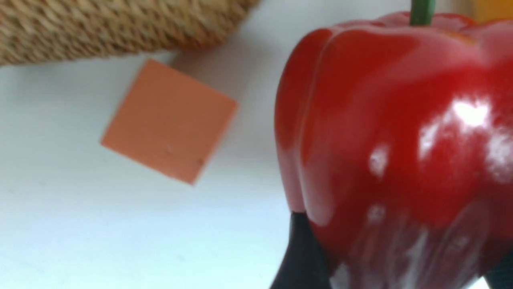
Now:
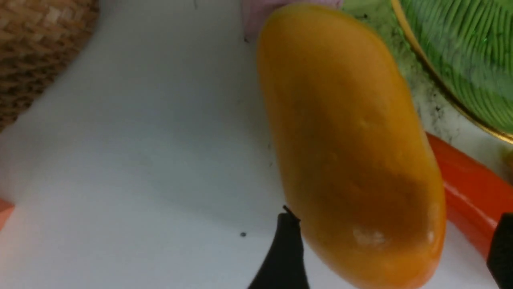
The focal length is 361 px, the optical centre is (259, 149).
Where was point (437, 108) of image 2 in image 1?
out of view
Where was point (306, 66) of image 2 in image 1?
out of view
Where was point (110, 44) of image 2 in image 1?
out of view
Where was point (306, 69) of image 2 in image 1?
out of view
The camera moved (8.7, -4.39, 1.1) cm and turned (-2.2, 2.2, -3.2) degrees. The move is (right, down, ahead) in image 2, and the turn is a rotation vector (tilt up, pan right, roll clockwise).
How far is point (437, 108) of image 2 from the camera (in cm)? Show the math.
In image 1: out of view, so can't triangulate
Depth ≈ 18.2 cm
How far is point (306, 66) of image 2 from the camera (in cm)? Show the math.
In image 1: out of view, so can't triangulate
Depth ≈ 12.0 cm
